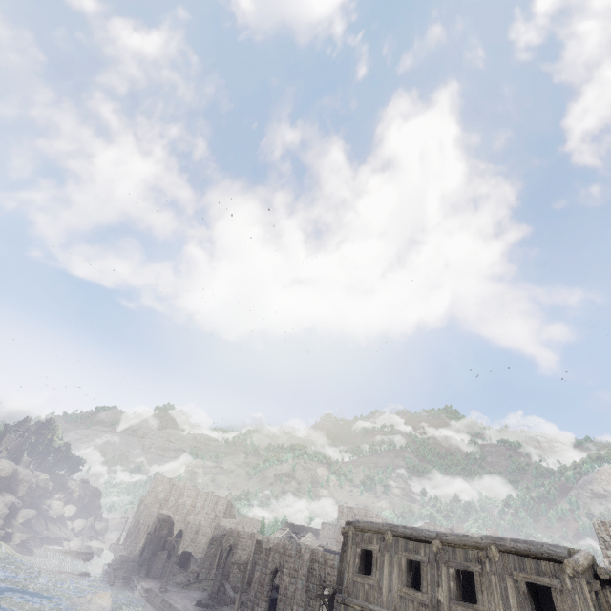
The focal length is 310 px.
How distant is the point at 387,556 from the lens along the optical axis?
13555 mm

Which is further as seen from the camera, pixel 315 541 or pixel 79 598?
pixel 315 541

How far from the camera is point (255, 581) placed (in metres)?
31.3

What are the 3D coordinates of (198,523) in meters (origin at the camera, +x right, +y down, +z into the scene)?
(-22.34, 45.37, 63.53)

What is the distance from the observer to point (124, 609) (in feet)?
106

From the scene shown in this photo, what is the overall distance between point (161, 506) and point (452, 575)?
222 ft

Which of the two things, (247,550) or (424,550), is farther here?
(247,550)

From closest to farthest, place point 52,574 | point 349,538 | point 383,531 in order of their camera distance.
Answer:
point 383,531 → point 349,538 → point 52,574

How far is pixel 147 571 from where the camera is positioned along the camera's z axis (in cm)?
4350

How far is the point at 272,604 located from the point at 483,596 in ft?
105

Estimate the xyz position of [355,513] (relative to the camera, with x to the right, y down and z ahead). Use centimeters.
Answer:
(798, 3305, 4862)

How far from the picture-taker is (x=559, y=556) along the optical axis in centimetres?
987

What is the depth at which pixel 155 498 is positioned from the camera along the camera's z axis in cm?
6109

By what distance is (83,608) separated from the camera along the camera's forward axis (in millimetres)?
29297

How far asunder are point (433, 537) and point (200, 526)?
68183mm

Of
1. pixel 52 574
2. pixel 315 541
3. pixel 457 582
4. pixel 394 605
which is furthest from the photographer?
pixel 315 541

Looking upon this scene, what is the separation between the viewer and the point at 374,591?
43.0 feet

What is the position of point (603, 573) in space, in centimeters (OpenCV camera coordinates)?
(998, 896, 1022)

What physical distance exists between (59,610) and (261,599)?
19167mm

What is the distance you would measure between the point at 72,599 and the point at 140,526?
31.8 m

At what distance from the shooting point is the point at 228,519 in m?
67.0

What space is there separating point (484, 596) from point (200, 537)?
70014 millimetres
